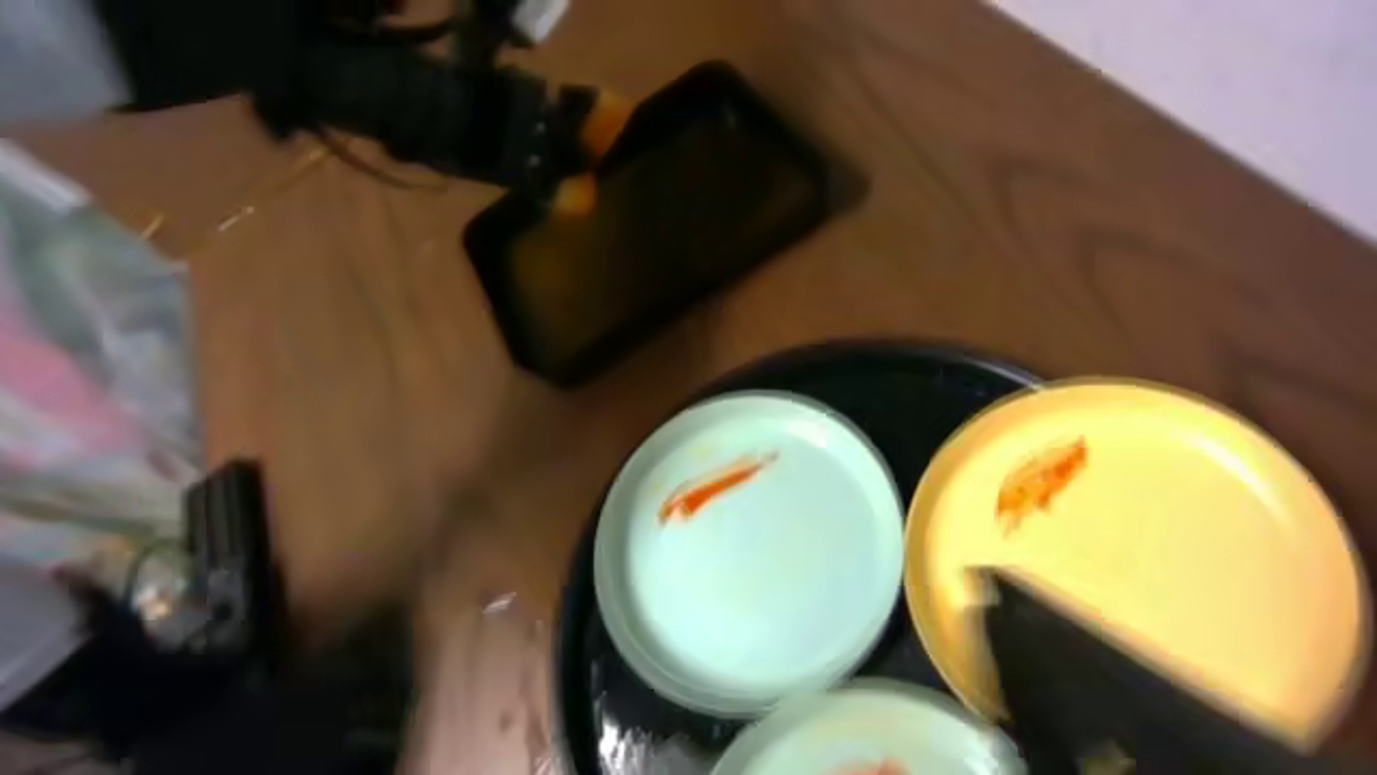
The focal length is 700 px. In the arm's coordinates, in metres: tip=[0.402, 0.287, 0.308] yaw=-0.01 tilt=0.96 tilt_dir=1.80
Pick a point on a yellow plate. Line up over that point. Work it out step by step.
Yellow plate: pixel (1165, 517)
Spot straight below the gripper: (880, 728)
Gap right in the image ≈ 0.144 m
Gap up in the image ≈ 0.087 m
Image right, in the arm's axes = (cos(yaw), sin(yaw)) = (cos(-0.01), sin(-0.01)) = (1.000, -0.010)
Image up, in the arm's axes = (-sin(yaw), cos(yaw)) = (0.010, 1.000)
Move = gap right × image right + gap up × image up = 0.144 × (1.000, -0.010) + 0.087 × (0.010, 1.000) = (0.145, 0.086) m
Target = tip + move = (0.402, 0.287) + (0.145, 0.086) = (0.547, 0.373) m
Distance to move = √(0.145² + 0.086²) = 0.169 m
Lined up to begin with (within 0.02 m)? 0.169 ≥ 0.02, so no
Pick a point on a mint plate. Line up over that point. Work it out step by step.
Mint plate: pixel (751, 547)
Spot straight below the gripper: (880, 728)
Gap right in the image ≈ -0.065 m
Gap up in the image ≈ 0.099 m
Image right, in the arm's axes = (cos(yaw), sin(yaw)) = (cos(-0.01), sin(-0.01)) = (1.000, -0.010)
Image up, in the arm's axes = (-sin(yaw), cos(yaw)) = (0.010, 1.000)
Move = gap right × image right + gap up × image up = -0.065 × (1.000, -0.010) + 0.099 × (0.010, 1.000) = (-0.064, 0.100) m
Target = tip + move = (0.402, 0.287) + (-0.064, 0.100) = (0.338, 0.387) m
Distance to move = √((-0.064)² + 0.100²) = 0.119 m
Lined up to begin with (within 0.02 m)? 0.119 ≥ 0.02, so no
